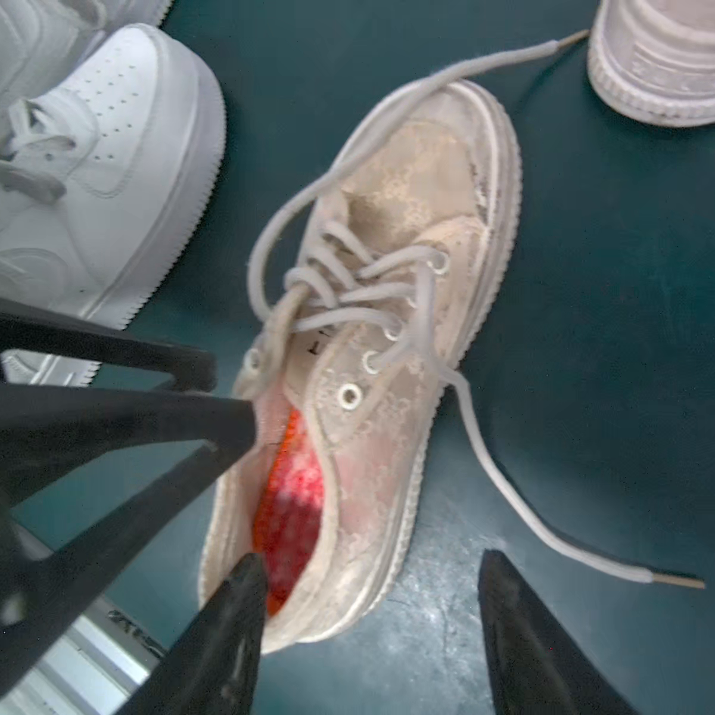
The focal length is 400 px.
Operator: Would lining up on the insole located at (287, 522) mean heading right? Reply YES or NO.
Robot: NO.
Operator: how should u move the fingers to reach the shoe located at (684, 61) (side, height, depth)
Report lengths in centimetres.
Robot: Right: 13.0 cm / up: 11.4 cm / forward: 13.0 cm.
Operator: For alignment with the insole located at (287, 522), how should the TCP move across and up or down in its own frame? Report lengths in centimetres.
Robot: Left: 3.0 cm / down: 4.9 cm.
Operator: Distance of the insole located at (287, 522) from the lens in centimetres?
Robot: 17.1 cm.
